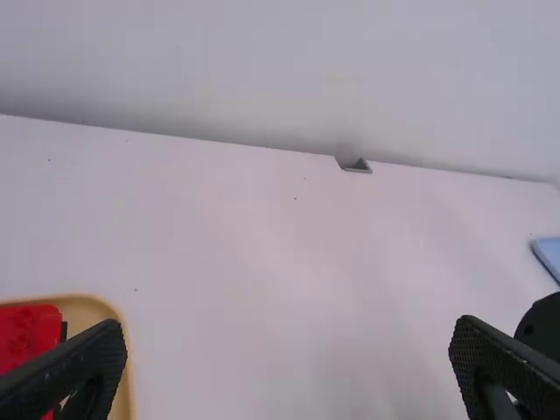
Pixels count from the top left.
lens-to-spot at (x=379, y=312) distance (centimeters) ... 37
lens-to-spot at (x=12, y=154) distance (centimeters) ... 30
lens-to-spot at (x=401, y=350) distance (centimeters) ... 35
lens-to-spot at (x=539, y=89) distance (centimeters) ... 62
